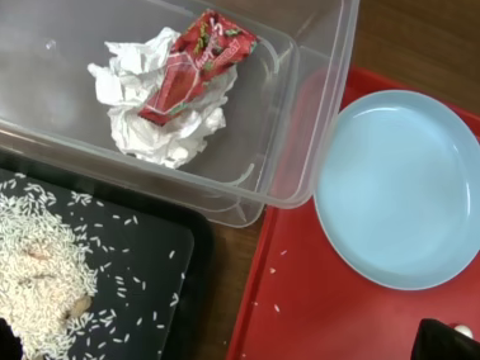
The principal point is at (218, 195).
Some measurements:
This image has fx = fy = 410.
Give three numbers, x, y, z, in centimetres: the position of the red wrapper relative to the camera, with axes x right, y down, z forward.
(-0.2, -12.7, 35.1)
